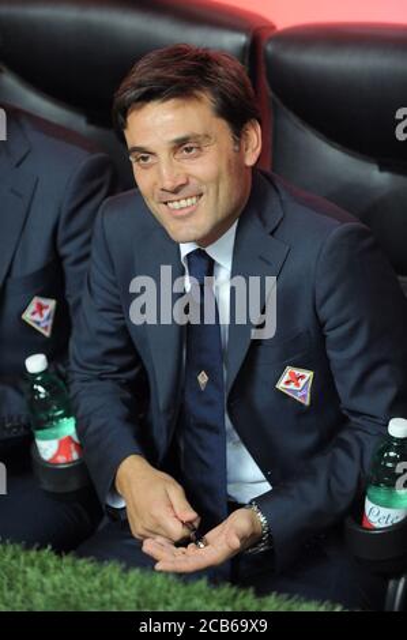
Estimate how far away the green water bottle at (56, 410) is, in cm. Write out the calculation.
Opposite edges: (39, 353), (61, 466)
Real size ≈ 17.8 cm
Size in the image = sqrt((61 - 39)^2 + (466 - 353)^2) = 115 px
Focal length ≈ 1440 px
Distance = focal length * real size / size in the image = 1440 * 17.8 / 115 = 222.9 cm
